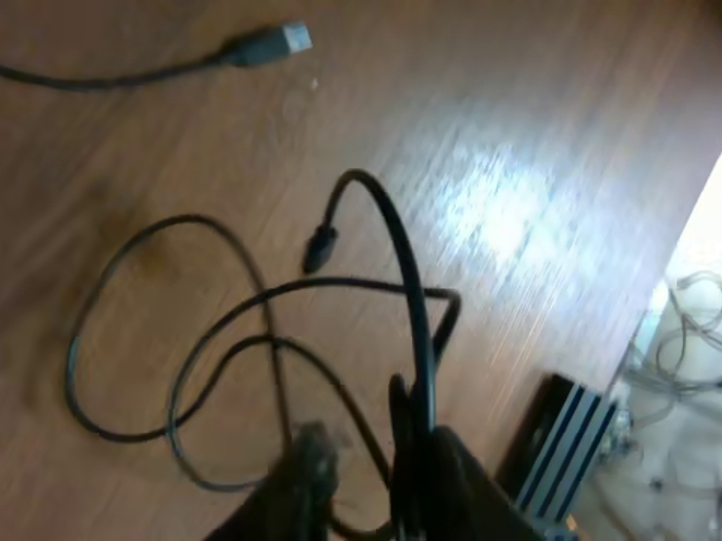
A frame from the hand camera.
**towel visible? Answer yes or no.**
no

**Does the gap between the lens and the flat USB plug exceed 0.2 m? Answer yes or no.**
yes

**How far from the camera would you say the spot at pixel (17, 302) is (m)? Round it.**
roughly 0.24 m

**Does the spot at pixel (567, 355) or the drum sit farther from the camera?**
can't see any drum

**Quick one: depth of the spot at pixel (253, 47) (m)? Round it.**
roughly 0.26 m

